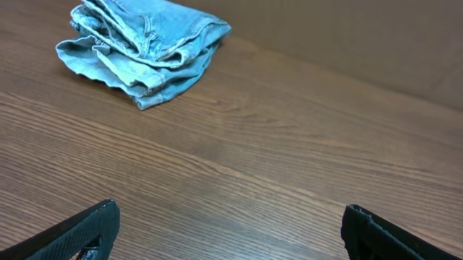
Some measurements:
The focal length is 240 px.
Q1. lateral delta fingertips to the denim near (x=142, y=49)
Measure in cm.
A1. 14.2 to the left

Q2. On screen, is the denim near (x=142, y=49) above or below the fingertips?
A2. above

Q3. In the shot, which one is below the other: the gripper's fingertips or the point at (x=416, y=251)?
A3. the point at (x=416, y=251)

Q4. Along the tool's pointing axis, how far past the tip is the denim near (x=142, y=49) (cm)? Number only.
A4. 31.5

